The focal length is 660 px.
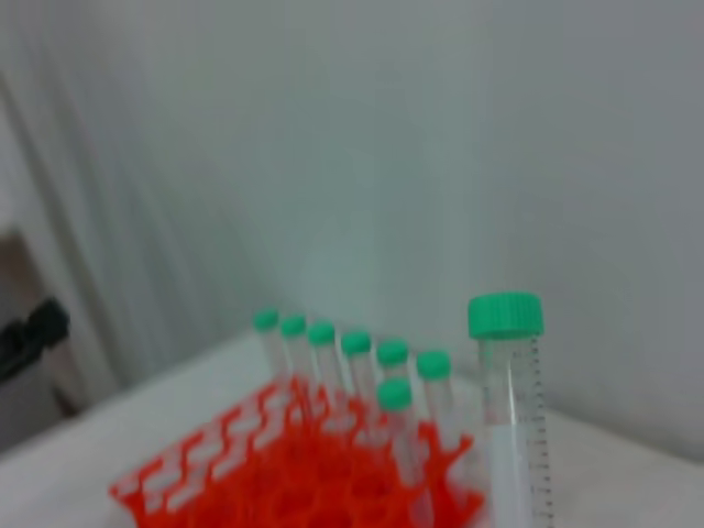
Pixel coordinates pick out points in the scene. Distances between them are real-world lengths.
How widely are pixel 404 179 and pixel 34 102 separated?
0.78 metres

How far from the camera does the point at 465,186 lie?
1.762 feet

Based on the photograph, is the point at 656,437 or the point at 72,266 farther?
the point at 72,266

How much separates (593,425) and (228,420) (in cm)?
30.6

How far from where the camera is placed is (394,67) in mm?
542

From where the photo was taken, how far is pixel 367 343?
500 mm

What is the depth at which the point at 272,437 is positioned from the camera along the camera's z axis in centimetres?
56.1

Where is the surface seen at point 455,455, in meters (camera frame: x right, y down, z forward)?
(0.064, 0.126, 0.443)

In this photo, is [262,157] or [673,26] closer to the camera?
[673,26]

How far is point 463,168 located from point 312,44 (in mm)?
188

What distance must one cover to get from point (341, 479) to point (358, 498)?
0.03 meters

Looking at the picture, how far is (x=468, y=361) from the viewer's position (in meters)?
0.62

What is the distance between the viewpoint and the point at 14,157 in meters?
1.16

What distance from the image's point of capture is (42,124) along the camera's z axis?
1104 mm

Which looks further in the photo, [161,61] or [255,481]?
[161,61]

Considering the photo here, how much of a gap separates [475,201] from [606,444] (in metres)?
0.21

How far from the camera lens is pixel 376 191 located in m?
0.62

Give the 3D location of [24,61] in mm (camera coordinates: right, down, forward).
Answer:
(-521, -319, 1048)

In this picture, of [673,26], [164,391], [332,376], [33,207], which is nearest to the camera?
[673,26]

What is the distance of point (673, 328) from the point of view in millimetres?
443

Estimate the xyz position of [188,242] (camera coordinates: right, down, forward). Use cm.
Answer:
(-24.7, -3.3, 96.7)

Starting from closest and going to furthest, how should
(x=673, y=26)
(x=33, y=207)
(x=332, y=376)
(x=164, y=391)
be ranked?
(x=673, y=26)
(x=332, y=376)
(x=164, y=391)
(x=33, y=207)

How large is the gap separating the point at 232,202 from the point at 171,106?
14.1cm
